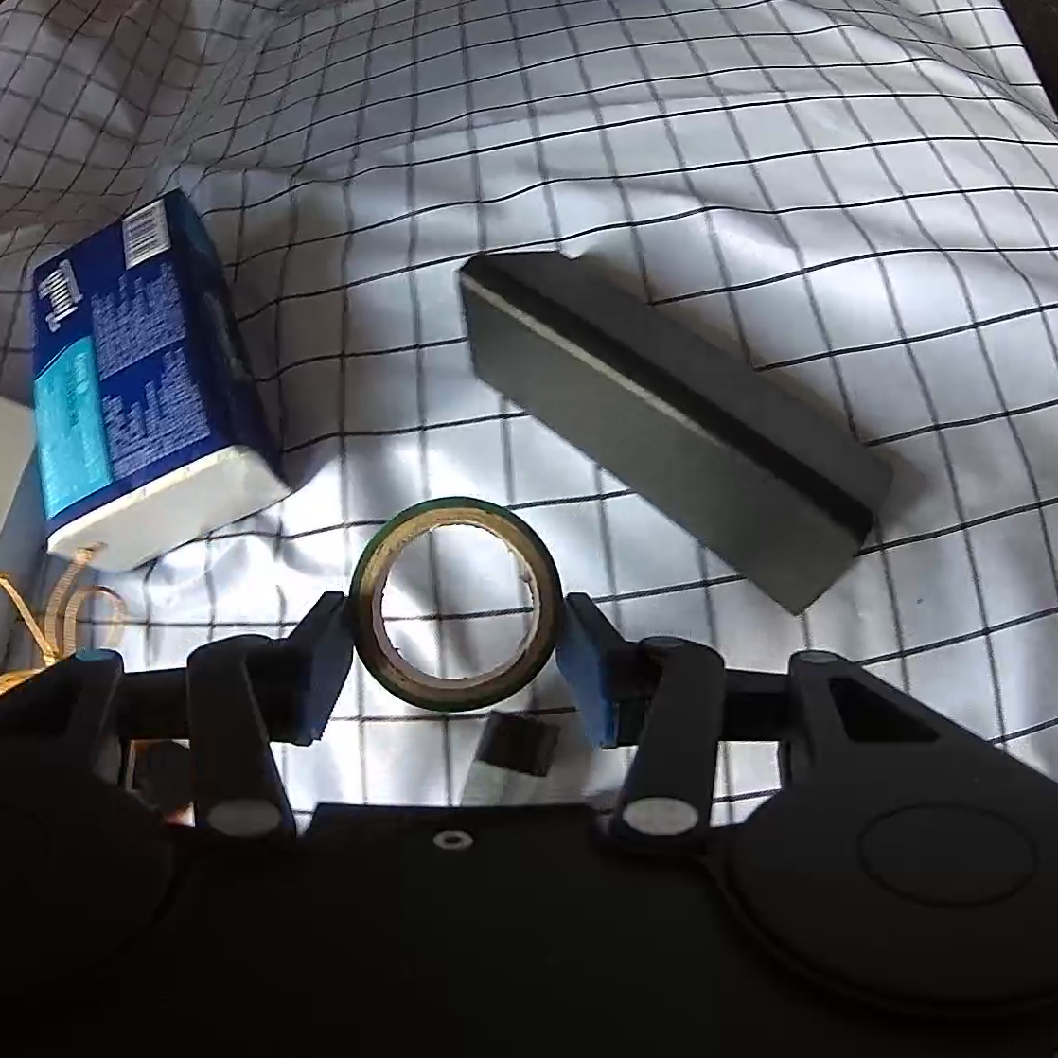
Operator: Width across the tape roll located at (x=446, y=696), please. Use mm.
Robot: Approximately 40 millimeters.
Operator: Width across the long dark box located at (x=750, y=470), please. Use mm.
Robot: Approximately 59 millimeters.
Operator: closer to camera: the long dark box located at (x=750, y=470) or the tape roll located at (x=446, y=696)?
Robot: That would be the tape roll.
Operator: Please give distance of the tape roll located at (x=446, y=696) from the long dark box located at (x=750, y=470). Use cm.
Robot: Approximately 11.7 centimeters.
